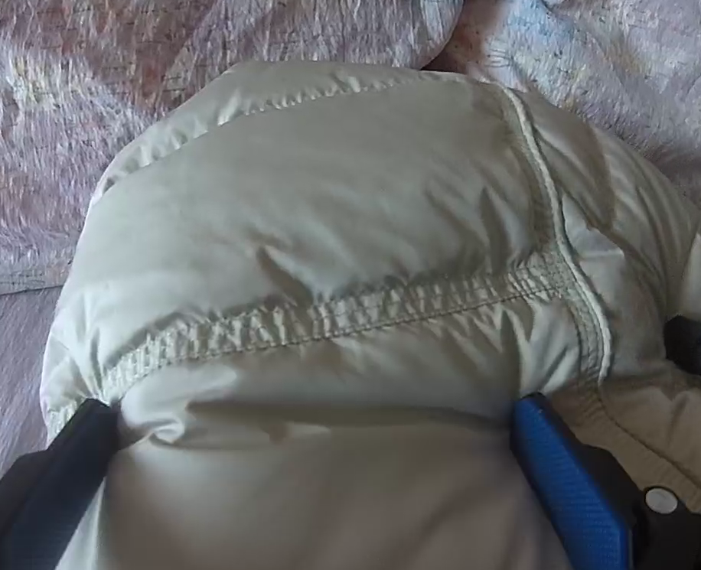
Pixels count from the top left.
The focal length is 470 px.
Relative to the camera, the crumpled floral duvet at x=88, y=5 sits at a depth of 16.6 cm.
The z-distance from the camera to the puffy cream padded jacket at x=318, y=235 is 11.0 cm.
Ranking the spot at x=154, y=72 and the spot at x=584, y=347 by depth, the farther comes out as the spot at x=154, y=72.
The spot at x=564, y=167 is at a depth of 13.2 cm.
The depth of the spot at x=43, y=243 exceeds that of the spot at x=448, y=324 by 10.9 cm.
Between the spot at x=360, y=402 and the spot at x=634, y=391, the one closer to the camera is the spot at x=360, y=402.
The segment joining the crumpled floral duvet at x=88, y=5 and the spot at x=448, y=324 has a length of 20.8 cm.
